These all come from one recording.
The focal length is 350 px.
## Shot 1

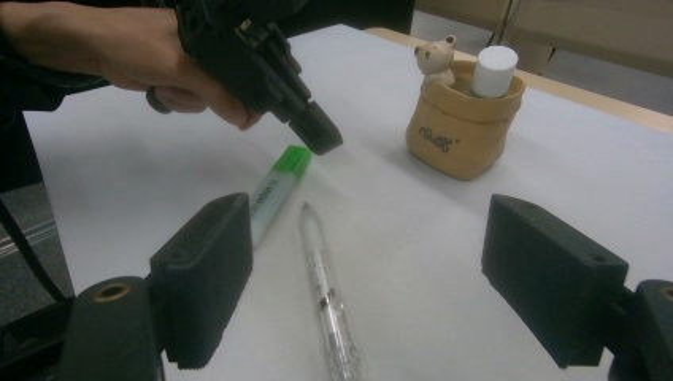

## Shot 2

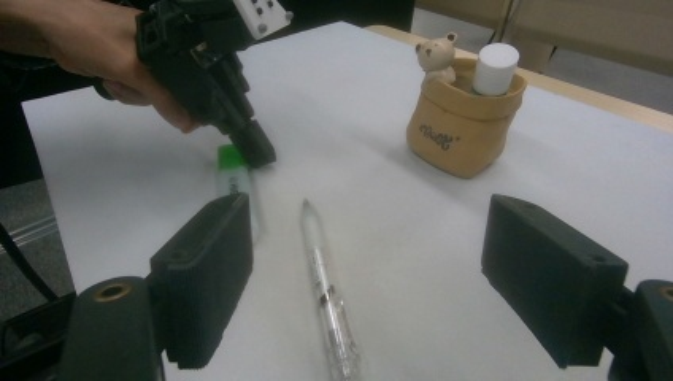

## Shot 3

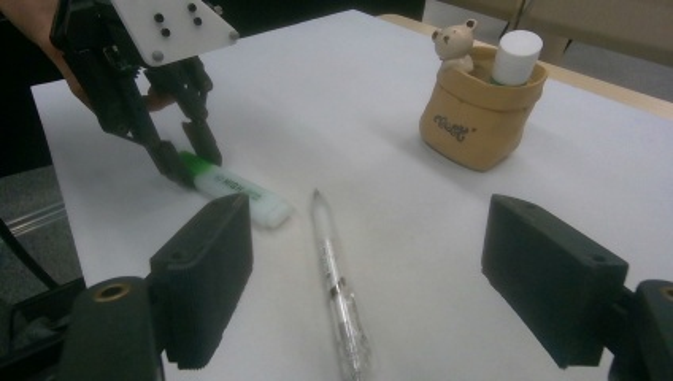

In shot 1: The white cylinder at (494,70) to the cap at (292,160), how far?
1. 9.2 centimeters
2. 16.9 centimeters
2.
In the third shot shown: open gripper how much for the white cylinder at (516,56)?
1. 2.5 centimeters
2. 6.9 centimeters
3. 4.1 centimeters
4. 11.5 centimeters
1.
